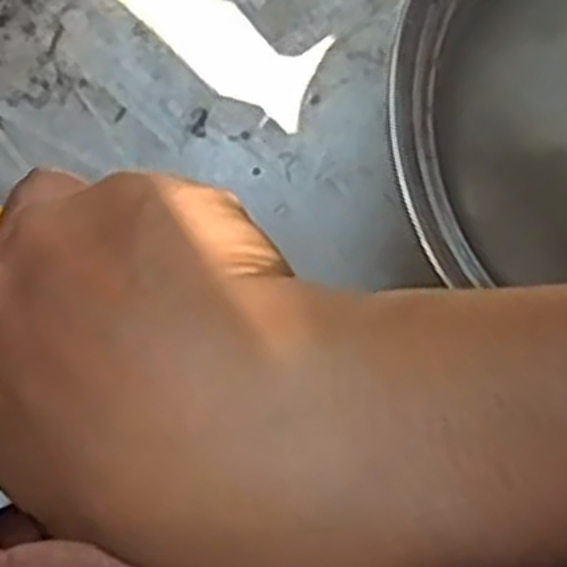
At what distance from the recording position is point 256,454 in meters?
0.184

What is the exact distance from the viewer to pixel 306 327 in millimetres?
190

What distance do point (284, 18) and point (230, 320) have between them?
11.28 inches

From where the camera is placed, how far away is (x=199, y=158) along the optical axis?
1.447ft

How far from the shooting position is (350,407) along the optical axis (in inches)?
7.17

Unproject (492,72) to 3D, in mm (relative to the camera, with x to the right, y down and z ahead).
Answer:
(84, -85, 433)

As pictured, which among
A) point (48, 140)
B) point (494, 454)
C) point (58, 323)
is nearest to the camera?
point (494, 454)

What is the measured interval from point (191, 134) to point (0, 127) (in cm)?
8.0

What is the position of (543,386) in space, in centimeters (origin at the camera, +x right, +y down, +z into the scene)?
(4.2, 1.7, 18.2)

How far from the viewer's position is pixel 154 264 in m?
0.207

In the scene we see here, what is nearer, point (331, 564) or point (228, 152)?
point (331, 564)

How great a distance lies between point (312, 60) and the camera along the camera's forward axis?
1.487 feet

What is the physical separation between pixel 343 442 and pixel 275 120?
282mm

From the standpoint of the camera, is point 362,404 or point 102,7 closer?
point 362,404

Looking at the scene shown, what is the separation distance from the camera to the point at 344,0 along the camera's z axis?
45.6cm

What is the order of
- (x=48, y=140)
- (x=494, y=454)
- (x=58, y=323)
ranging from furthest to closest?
(x=48, y=140), (x=58, y=323), (x=494, y=454)

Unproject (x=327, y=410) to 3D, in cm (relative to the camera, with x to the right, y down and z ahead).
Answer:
(0.7, 2.1, 18.3)

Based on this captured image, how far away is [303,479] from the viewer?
182 mm

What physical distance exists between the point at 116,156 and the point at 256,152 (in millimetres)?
59

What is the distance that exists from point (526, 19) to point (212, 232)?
0.878 feet

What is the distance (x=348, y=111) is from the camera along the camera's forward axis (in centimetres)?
45.2

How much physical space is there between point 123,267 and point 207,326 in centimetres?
2.5

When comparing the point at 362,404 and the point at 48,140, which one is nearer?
the point at 362,404
